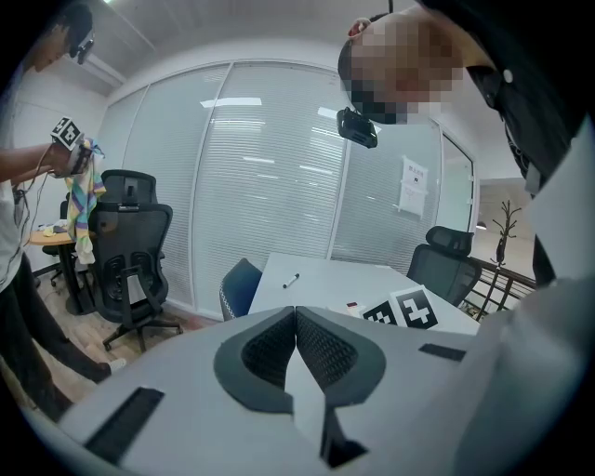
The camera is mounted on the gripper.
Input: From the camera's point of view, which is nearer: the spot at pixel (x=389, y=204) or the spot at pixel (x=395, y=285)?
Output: Of the spot at pixel (x=389, y=204) and the spot at pixel (x=395, y=285), the one in front from the camera's view is the spot at pixel (x=395, y=285).
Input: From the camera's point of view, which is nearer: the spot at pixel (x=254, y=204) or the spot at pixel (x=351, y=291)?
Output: Of the spot at pixel (x=254, y=204) and the spot at pixel (x=351, y=291), the one in front from the camera's view is the spot at pixel (x=351, y=291).
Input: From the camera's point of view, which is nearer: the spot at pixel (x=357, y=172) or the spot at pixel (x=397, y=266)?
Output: Of the spot at pixel (x=357, y=172) and the spot at pixel (x=397, y=266), the one in front from the camera's view is the spot at pixel (x=357, y=172).
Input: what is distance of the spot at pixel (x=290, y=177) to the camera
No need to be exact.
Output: The image puts the spot at pixel (x=290, y=177) at a depth of 92 cm.
